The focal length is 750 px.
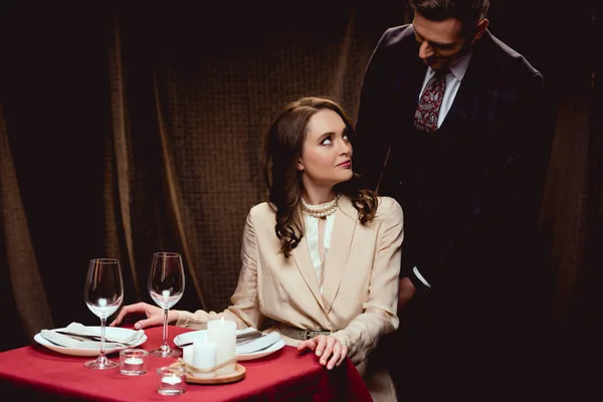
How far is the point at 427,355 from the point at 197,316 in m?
1.08

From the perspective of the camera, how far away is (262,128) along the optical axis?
3705mm

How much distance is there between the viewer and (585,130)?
3041 mm

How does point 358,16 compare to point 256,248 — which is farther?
point 358,16

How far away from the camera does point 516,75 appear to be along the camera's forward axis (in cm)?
263

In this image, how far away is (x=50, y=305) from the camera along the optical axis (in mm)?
3467

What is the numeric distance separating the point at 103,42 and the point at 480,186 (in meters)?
1.93

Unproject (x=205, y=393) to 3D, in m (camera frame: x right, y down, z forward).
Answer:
(-0.20, 0.40, 1.58)

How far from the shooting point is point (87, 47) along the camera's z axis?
3.51m

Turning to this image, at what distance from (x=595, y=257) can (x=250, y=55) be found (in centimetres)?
182

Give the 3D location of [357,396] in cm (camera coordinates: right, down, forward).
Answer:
(14, 49, 190)

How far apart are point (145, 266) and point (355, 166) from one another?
1.32 metres

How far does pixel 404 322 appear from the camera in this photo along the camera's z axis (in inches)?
118

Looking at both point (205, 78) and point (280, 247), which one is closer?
point (280, 247)

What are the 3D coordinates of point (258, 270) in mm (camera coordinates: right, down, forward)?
(-142, 233, 2506)

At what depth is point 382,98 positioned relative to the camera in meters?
2.88

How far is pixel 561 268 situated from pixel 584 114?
2.10 ft

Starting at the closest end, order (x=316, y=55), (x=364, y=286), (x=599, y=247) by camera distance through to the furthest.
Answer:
(x=364, y=286)
(x=599, y=247)
(x=316, y=55)

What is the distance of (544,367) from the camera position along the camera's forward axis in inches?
124

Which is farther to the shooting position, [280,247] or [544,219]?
[544,219]

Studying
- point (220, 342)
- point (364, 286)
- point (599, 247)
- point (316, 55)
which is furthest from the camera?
point (316, 55)

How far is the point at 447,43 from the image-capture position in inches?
97.5

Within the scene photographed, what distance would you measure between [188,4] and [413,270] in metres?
1.80
